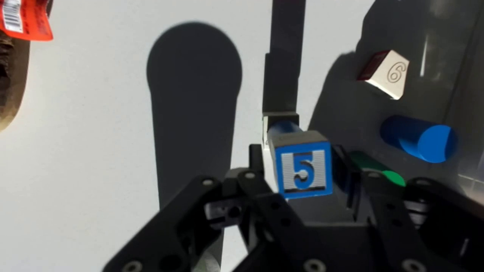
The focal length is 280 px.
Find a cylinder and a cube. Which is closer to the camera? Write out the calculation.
Cylinder: at (421, 137), depth ≈ 20.4 cm
Cube: at (383, 74), depth ≈ 22.4 cm
Compare the depths: 20.4 < 22.4
Closer to the camera: cylinder
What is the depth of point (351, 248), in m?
0.086
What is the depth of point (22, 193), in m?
0.282
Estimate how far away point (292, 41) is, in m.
0.248
